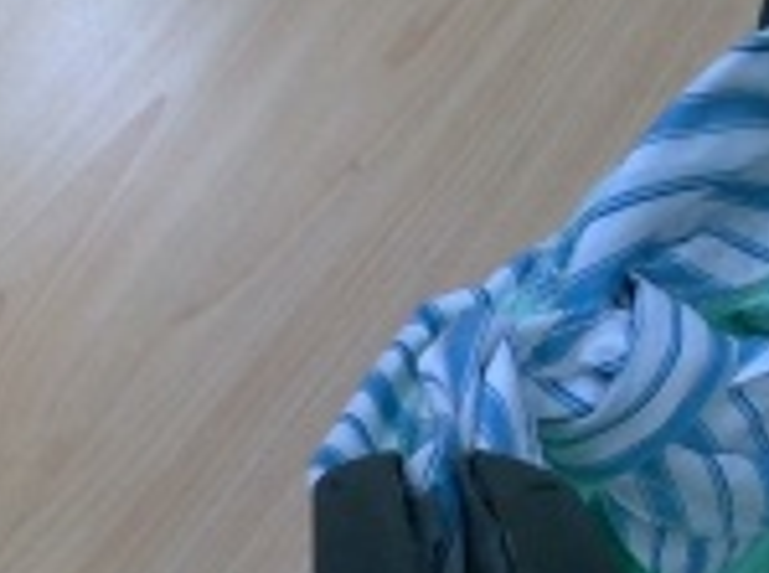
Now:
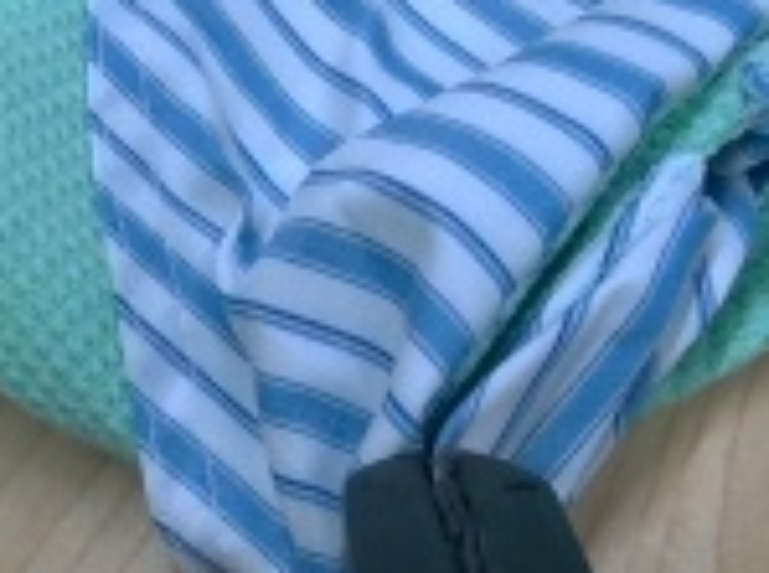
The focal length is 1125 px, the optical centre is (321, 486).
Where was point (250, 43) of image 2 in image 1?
out of view
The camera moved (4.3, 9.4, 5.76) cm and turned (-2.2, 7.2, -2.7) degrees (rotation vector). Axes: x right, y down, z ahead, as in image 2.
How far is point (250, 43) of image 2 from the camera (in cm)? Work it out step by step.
Same point in image 1: out of view, so can't triangulate
Depth ≈ 13.0 cm
